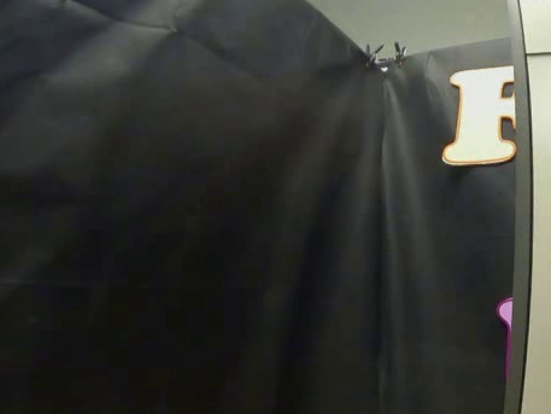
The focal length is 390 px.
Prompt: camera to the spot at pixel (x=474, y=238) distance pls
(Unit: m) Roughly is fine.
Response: 0.75

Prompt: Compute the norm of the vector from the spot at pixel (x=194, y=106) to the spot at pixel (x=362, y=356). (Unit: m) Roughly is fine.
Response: 0.66

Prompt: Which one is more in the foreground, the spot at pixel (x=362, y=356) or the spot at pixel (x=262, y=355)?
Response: spot at pixel (x=262, y=355)

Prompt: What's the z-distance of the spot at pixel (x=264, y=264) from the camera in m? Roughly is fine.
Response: 0.60

